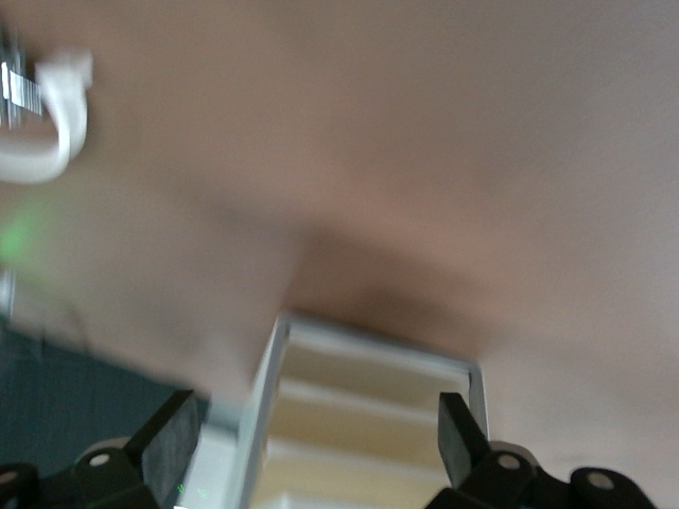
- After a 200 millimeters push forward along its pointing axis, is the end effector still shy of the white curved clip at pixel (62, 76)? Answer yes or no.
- no
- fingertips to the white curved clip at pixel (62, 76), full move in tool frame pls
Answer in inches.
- left 6.7 inches, up 6.7 inches, forward 4.4 inches
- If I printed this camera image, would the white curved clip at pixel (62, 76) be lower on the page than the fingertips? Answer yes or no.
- no
